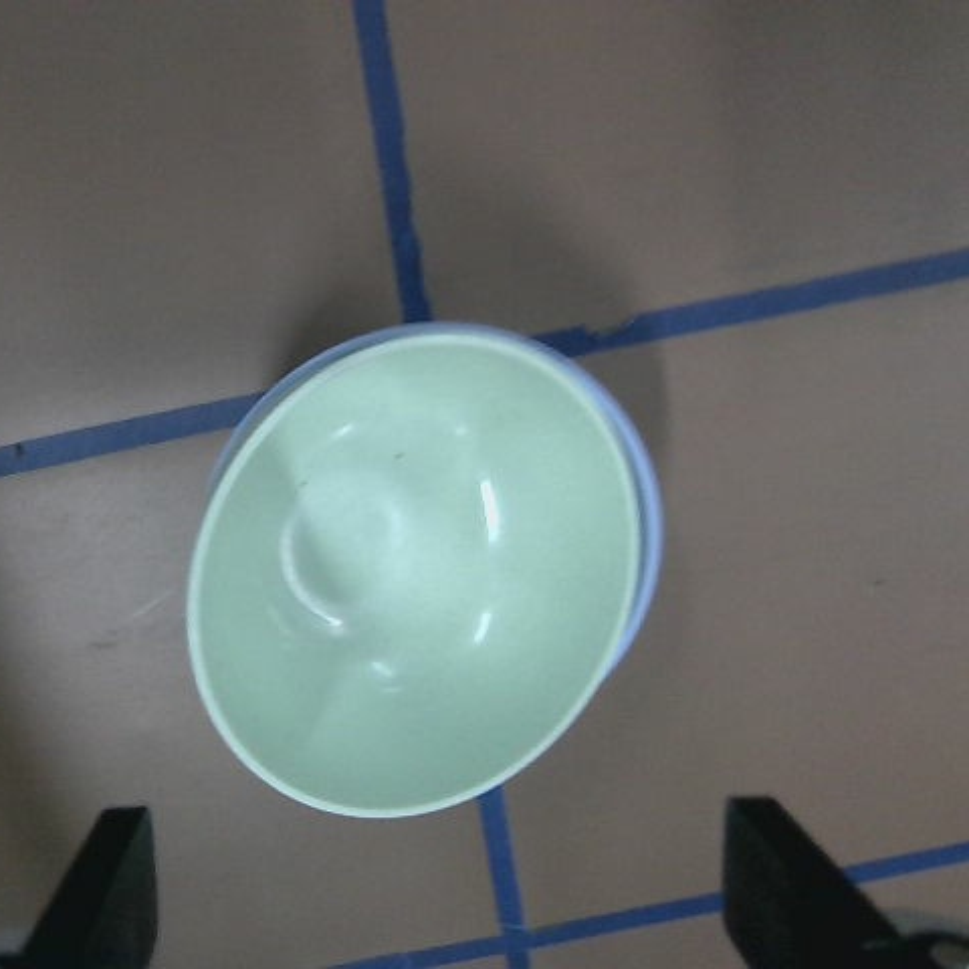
### Estimate the straight-line distance from the gripper tips to the green bowl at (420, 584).
[A] 11.1 cm
[B] 7.7 cm
[C] 16.1 cm
[D] 23.3 cm
C

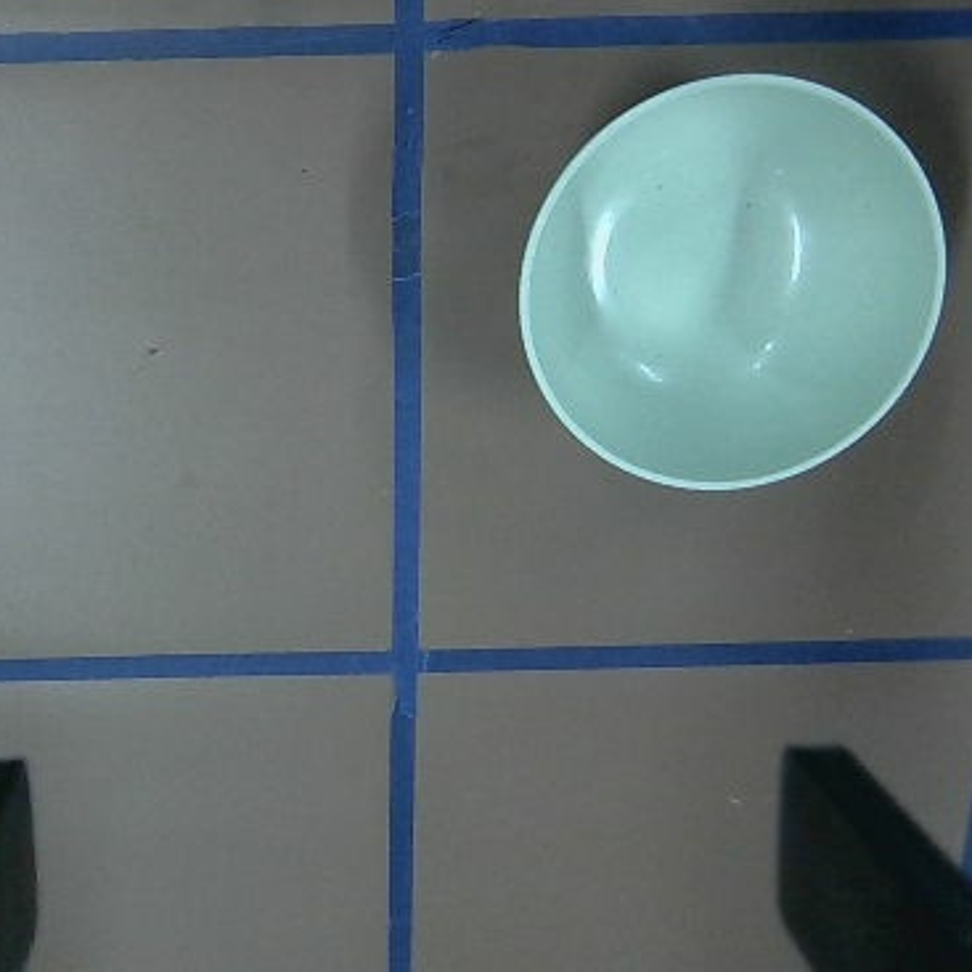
### Estimate the straight-line distance from the gripper tips to the green bowl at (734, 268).
[A] 32.6 cm
[B] 45.9 cm
A

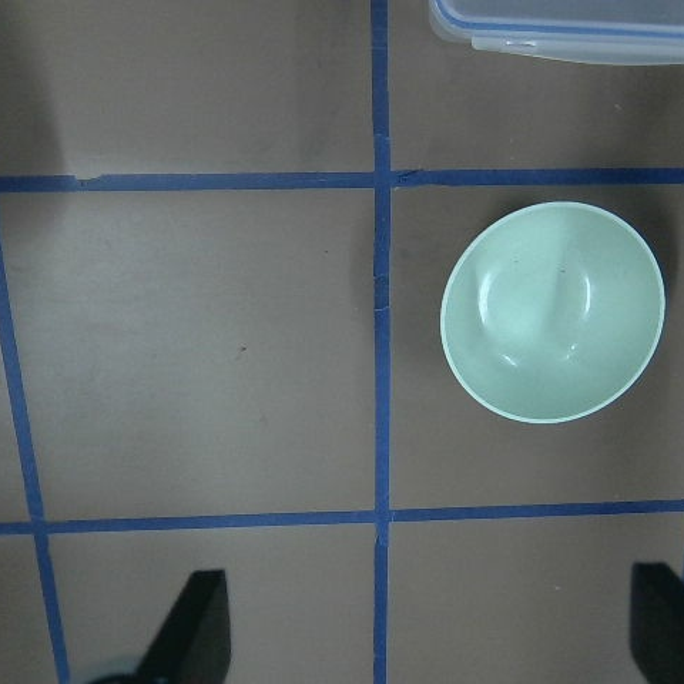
### Estimate the straight-line distance from the gripper tips to the green bowl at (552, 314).
[A] 31.6 cm
[B] 132.5 cm
[C] 15.4 cm
[D] 64.7 cm
A

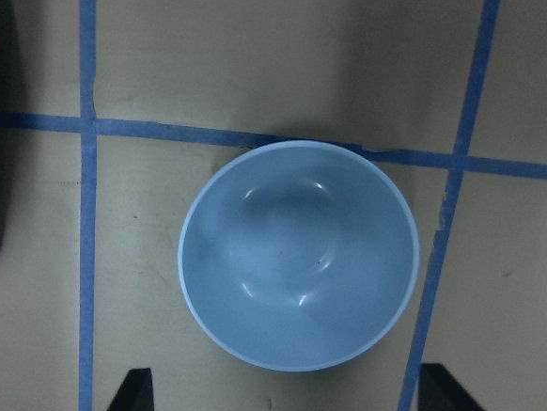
### Estimate the straight-line distance from the gripper tips to the blue bowl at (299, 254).
[A] 6.8 cm
[B] 14.2 cm
B

